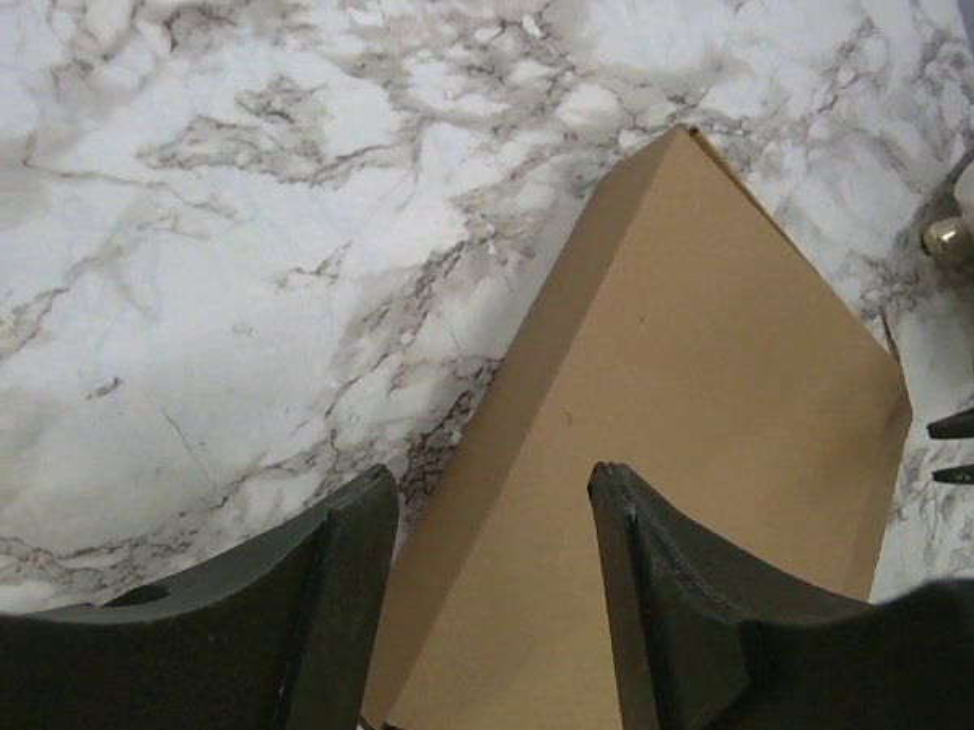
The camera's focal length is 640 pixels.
How far ahead of your fingertips is the brown cardboard box seen at (685, 350), counting only the way the gripper faces?
A) 6.6 cm
B) 9.8 cm
B
My fingers vs the brown cardboard box seen at (685, 350): how far apart, left to right?
A) right by 7.2 cm
B) left by 7.2 cm
A
